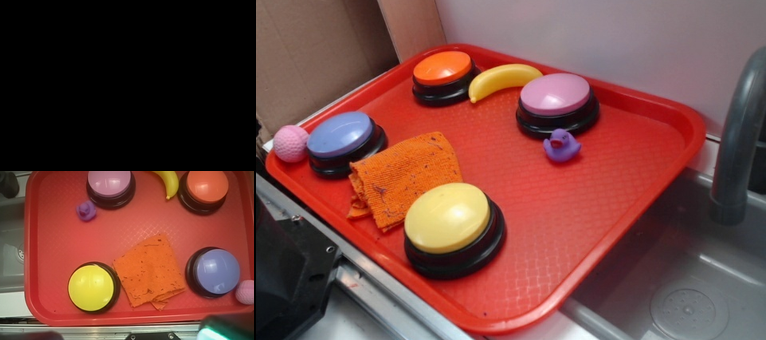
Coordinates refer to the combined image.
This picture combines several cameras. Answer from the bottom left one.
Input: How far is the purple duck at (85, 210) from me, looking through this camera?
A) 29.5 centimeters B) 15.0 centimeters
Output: A
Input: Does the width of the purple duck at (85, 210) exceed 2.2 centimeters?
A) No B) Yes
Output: B
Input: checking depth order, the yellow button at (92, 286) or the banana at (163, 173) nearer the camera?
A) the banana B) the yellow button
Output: B
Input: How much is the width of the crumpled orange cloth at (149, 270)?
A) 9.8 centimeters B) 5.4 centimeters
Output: A
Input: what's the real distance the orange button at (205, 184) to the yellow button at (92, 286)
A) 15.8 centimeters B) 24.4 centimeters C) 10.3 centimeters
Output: B
